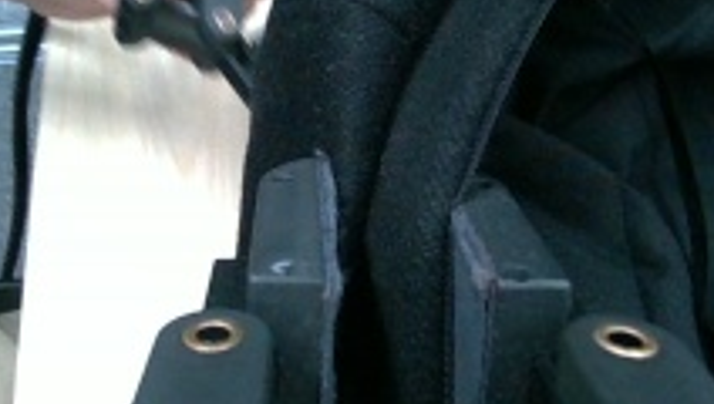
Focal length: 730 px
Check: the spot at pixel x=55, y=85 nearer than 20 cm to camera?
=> no
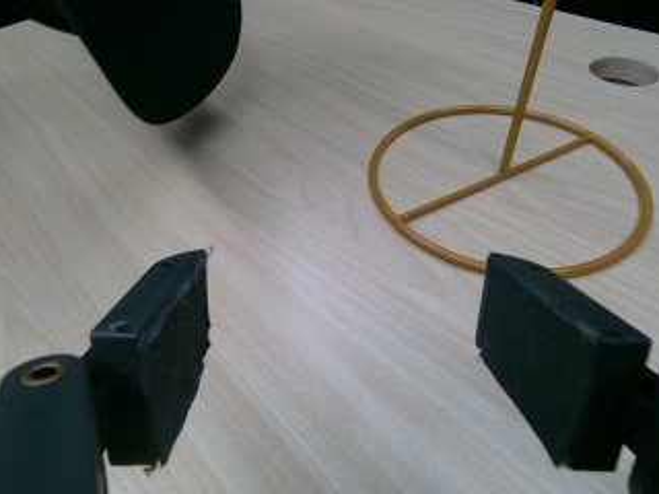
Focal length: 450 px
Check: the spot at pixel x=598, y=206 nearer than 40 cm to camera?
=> yes
